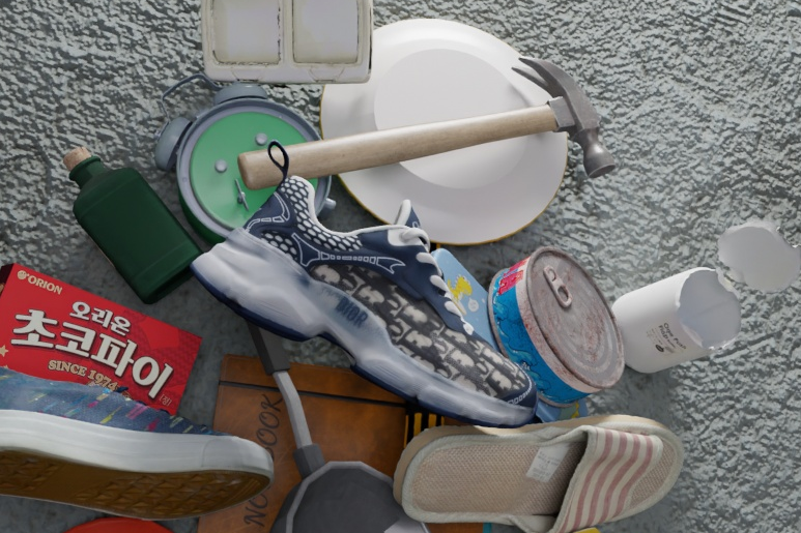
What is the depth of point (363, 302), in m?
0.64
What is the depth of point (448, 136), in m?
0.78
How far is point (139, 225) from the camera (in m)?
0.73
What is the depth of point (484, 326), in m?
0.76
